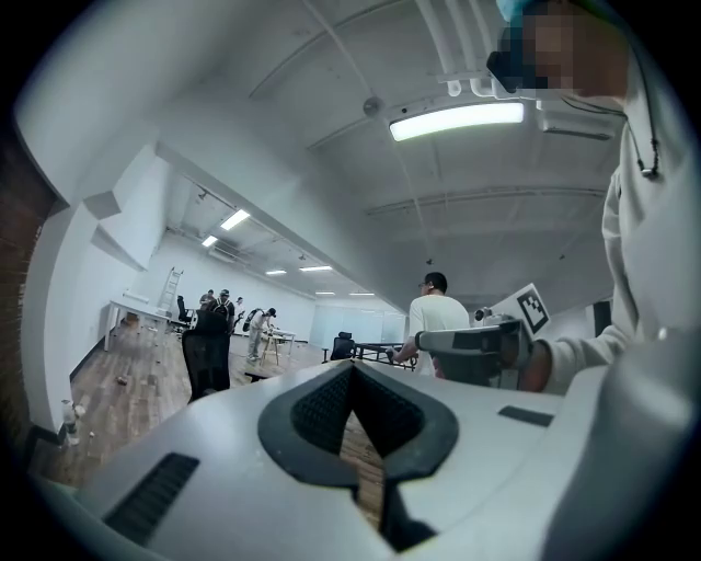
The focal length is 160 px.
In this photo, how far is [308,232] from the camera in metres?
2.01

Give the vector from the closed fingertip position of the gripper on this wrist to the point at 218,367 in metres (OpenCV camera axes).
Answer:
(-1.090, 0.670, 0.925)

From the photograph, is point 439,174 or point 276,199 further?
point 439,174

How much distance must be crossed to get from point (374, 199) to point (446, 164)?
1.35 m

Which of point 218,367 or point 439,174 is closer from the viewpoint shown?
point 218,367

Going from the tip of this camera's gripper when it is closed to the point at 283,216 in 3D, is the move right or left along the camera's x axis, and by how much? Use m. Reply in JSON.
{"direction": "left", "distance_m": 0.759}

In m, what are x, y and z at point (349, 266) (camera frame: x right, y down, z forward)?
(-0.021, -0.212, 2.791)

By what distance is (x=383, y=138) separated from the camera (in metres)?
1.70

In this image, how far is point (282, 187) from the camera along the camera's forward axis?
5.345 ft

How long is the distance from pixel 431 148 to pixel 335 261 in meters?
2.06

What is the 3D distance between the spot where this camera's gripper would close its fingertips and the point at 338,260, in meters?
2.46

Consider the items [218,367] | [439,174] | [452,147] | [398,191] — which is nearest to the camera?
[218,367]

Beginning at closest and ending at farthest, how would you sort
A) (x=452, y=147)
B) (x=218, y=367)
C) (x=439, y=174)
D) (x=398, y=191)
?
(x=218, y=367)
(x=452, y=147)
(x=439, y=174)
(x=398, y=191)

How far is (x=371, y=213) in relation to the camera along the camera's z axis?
315.9 cm

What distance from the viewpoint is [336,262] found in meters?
2.50

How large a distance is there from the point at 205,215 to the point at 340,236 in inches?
169.54

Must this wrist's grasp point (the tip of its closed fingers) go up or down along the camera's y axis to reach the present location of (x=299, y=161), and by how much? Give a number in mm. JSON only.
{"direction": "up", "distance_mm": 1548}

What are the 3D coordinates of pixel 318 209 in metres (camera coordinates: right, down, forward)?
(-0.452, -0.953, 2.137)

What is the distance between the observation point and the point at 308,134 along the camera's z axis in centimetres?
167.4

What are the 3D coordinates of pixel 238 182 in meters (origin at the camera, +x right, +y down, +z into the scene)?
(-1.036, -0.890, 1.212)

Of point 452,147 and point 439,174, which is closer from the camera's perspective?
point 452,147

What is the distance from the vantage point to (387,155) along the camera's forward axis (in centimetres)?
193.4

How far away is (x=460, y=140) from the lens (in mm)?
1463

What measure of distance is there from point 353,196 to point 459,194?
1844 millimetres

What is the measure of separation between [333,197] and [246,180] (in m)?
1.36

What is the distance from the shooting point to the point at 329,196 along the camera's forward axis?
2304 millimetres

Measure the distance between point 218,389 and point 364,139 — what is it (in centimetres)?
308.1
